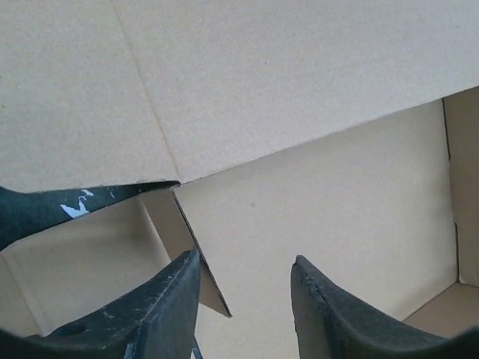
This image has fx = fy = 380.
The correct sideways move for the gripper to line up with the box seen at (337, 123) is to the right.
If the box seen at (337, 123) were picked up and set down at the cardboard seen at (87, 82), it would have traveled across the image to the left.
